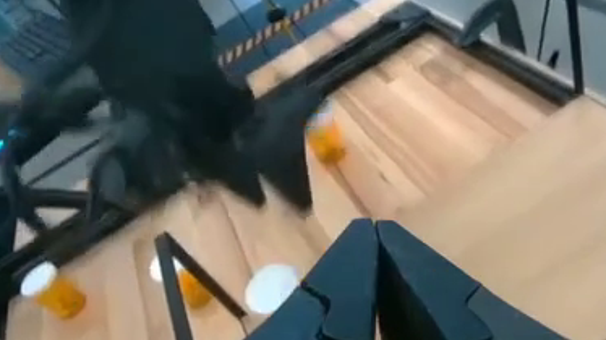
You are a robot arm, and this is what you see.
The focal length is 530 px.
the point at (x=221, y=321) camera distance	0.578m
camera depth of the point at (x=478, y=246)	0.451m
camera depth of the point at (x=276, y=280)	0.434m
